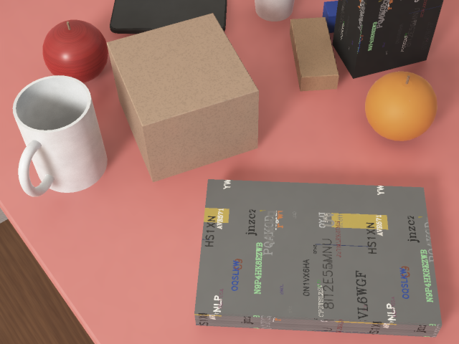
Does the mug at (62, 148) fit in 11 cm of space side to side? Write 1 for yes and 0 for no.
1
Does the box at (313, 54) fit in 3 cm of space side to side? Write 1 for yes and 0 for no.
0
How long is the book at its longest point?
21.5 cm.
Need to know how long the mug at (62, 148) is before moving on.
12.1 cm.
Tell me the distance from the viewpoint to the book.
63.2 cm.
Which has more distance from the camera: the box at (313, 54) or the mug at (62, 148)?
The box.
